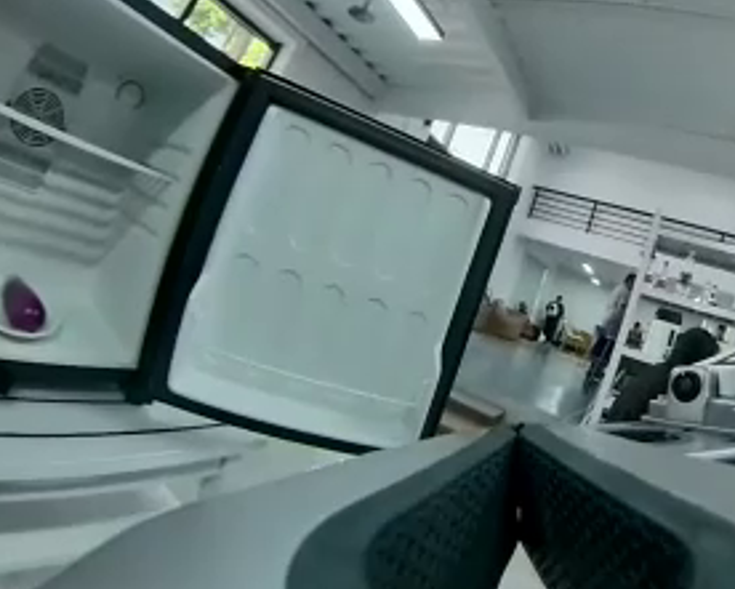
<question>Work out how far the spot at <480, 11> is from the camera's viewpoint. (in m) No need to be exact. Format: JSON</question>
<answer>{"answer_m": 2.2}</answer>
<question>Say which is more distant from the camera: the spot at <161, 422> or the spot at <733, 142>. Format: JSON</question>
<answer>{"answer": "spot at <733, 142>"}</answer>
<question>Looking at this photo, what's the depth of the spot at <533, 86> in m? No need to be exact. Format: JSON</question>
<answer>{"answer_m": 3.0}</answer>
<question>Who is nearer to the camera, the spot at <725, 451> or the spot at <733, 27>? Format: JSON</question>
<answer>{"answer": "spot at <725, 451>"}</answer>
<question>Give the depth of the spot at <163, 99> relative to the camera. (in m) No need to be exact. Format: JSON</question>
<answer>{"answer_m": 0.6}</answer>
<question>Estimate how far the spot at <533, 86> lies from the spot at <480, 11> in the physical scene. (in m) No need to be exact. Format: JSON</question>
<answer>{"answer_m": 1.1}</answer>
